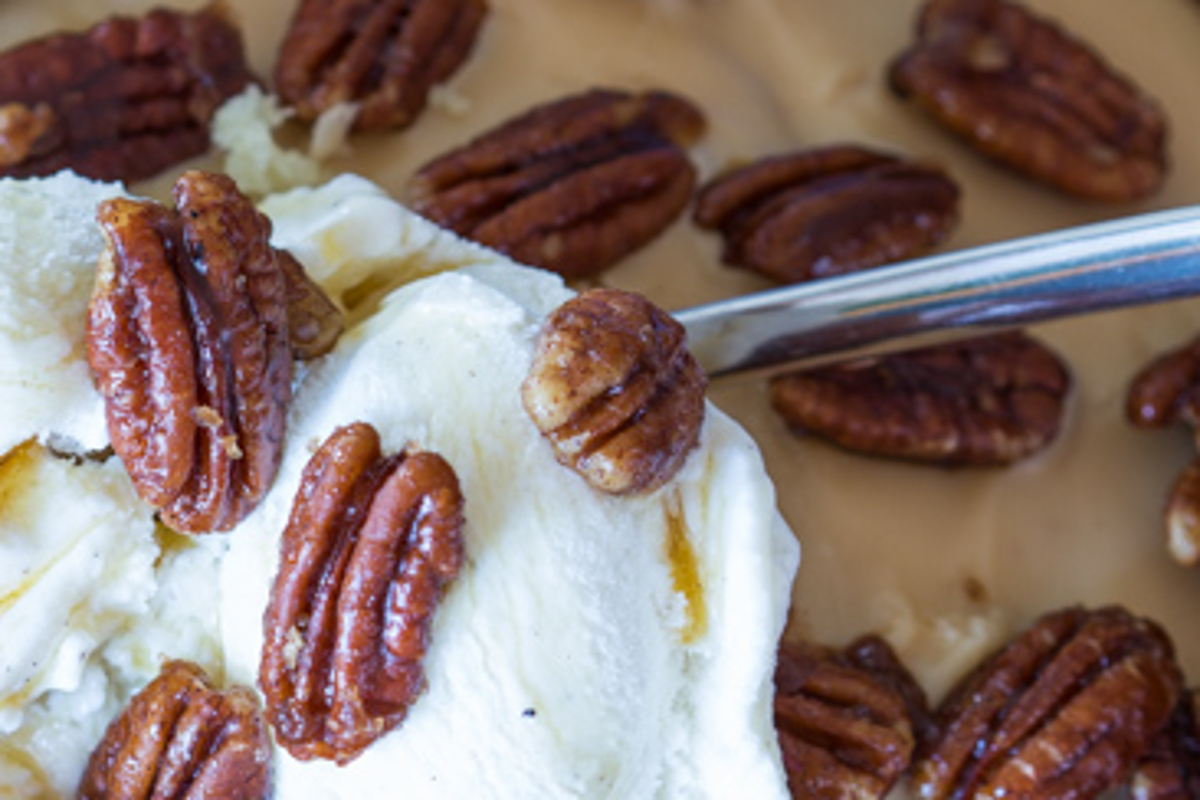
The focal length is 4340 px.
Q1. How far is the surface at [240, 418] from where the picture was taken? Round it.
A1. 0.43 m.

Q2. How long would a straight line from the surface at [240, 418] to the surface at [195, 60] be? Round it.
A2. 0.06 m.

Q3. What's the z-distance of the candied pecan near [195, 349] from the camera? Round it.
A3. 0.43 m.

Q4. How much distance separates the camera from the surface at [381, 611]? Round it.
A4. 0.43 m.

